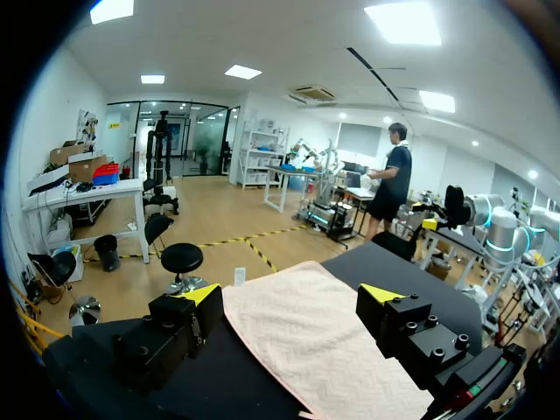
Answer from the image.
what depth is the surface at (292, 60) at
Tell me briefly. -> About 180 centimetres.
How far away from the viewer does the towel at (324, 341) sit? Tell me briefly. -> I'd say 31 centimetres.
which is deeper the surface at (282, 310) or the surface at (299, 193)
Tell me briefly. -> The surface at (299, 193), I'd say.
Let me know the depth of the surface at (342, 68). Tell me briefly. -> About 179 centimetres.
